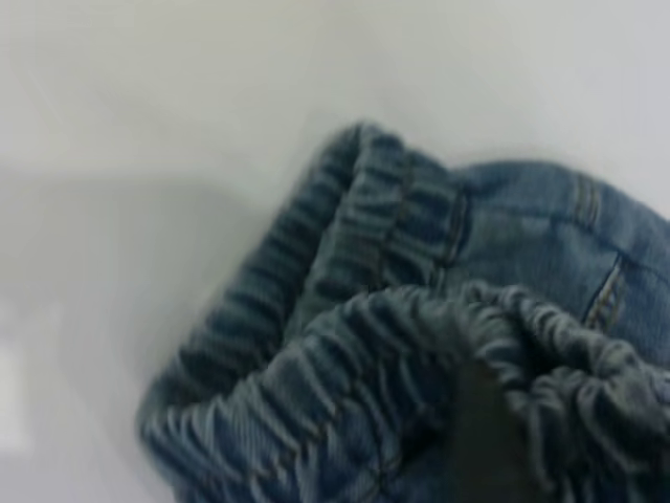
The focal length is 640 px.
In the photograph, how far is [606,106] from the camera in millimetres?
257

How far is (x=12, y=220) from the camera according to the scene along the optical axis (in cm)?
16.4

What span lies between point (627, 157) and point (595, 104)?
0.025 meters

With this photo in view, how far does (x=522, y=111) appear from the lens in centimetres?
23.9

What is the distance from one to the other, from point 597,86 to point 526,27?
0.039m

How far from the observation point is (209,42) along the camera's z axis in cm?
19.5

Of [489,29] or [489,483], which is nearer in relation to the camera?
[489,483]

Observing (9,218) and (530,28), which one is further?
(530,28)

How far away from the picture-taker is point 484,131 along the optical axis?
0.230 m

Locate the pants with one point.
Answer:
[440,346]

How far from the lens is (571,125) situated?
0.248m

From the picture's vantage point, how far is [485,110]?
0.231 meters

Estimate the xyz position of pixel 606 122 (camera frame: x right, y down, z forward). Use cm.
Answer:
(10.5, -5.4, 25.6)

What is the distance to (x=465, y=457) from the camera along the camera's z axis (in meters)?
0.091

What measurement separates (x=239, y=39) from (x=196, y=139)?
36mm

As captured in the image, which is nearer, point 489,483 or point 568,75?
point 489,483

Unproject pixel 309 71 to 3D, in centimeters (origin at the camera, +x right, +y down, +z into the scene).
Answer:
(-1.1, -6.0, 20.7)
